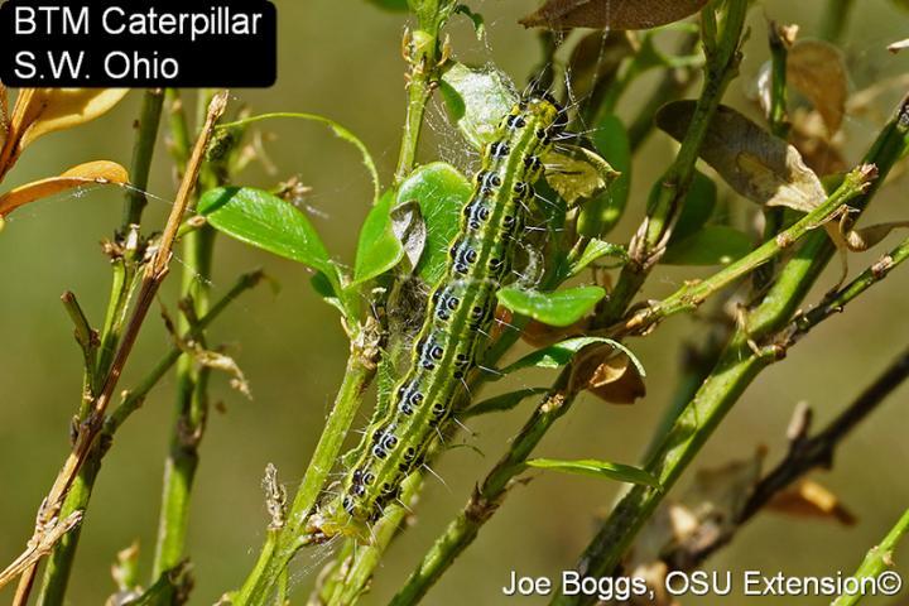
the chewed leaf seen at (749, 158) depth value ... 13.3 cm
